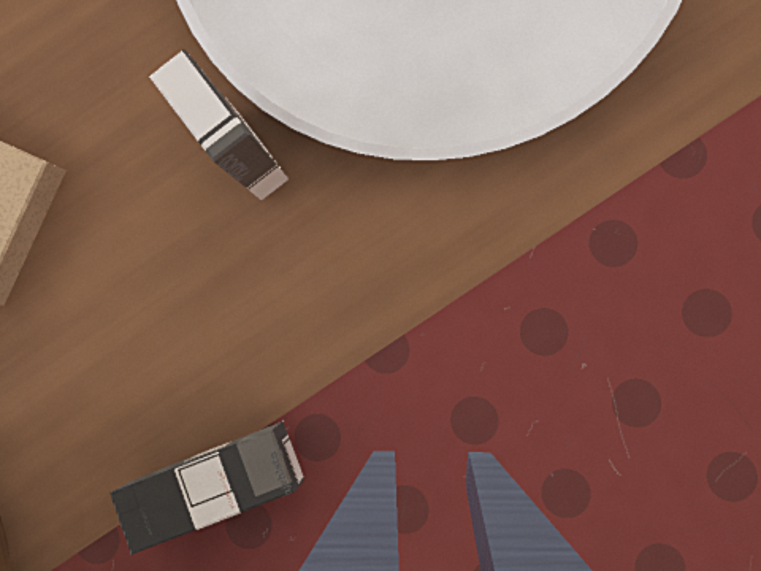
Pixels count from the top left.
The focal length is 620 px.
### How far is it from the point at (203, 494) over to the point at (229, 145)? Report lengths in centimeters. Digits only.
11

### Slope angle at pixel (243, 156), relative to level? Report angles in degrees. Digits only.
90

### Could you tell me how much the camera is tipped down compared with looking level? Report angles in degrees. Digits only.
85

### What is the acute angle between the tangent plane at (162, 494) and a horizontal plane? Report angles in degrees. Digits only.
0

